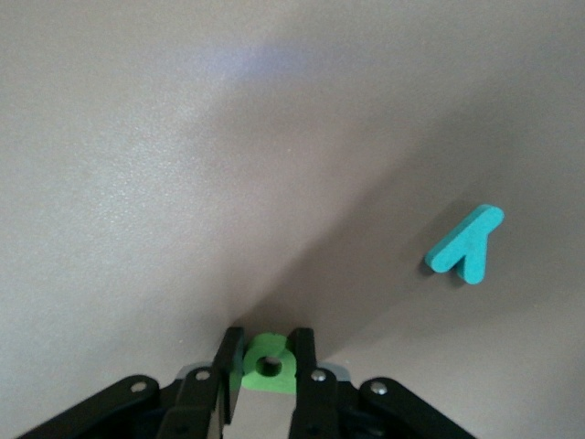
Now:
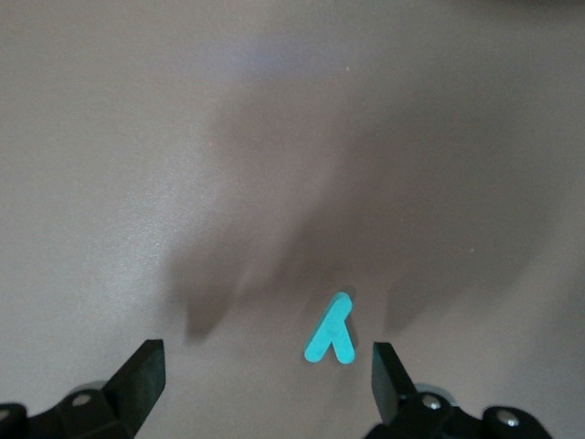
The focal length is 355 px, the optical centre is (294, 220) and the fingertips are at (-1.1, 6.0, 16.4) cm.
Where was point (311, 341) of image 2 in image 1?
[441, 250]
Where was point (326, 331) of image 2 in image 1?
[464, 242]
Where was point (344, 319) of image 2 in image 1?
[488, 232]
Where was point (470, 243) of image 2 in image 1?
out of view
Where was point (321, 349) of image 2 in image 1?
[450, 261]
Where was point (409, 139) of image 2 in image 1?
out of view
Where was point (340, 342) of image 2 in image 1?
[474, 257]
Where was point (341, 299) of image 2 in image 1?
[489, 211]
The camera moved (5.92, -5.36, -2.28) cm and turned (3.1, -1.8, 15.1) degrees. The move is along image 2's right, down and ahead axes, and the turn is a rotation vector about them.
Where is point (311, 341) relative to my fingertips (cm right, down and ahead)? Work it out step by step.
In image 1: (441, 250)
Lens distortion: small
Corrected for the turn = (441, 250) rotated by (-3.1, 1.8, -15.1) degrees = (460, 228)
Disparity in x = 460 - 311 = 149 px
Pixels from centre = 460 - 294 = 166 px
Depth = (focal length * move right - pixels from centre * move ahead) / disparity = (355 * 5.92 - 166 * (-2.28)) / 149 = (2101.6 - (-378.48)) / 149 = 2480.08 / 149 = 16.6 cm
Right of the camera = (x - centre x) * depth / focal length = (311 - 294) * 16.6 / 355 = 0.8 cm
Down from the camera = (y - centre y) * depth / focal length = (341 - 220) * 16.6 / 355 = 5.7 cm
Offset = (right, down, depth) - fingertips = (0.8, 5.7, 16.6) - (-1.1, 6.0, 16.4) = (1.9, -0.3, 0.2) cm
Between the fingers? yes
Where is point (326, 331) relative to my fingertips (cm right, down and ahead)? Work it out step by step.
In image 1: (464, 242)
Lens distortion: small
Corrected for the turn = (464, 242) rotated by (-3.1, 1.8, -15.1) degrees = (480, 214)
Disparity in x = 480 - 326 = 154 px
Pixels from centre = 480 - 294 = 186 px
Depth = (focal length * move right - pixels from centre * move ahead) / disparity = (355 * 5.92 - 186 * (-2.28)) / 154 = (2101.6 - (-424.08)) / 154 = 2525.68 / 154 = 16.4 cm
Right of the camera = (x - centre x) * depth / focal length = (326 - 294) * 16.4 / 355 = 1.5 cm
Down from the camera = (y - centre y) * depth / focal length = (331 - 220) * 16.4 / 355 = 5.1 cm
Offset = (right, down, depth) - fingertips = (1.5, 5.1, 16.4) - (-1.1, 6.0, 16.4) = (2.6, -0.9, 0.0) cm
Between the fingers? maybe
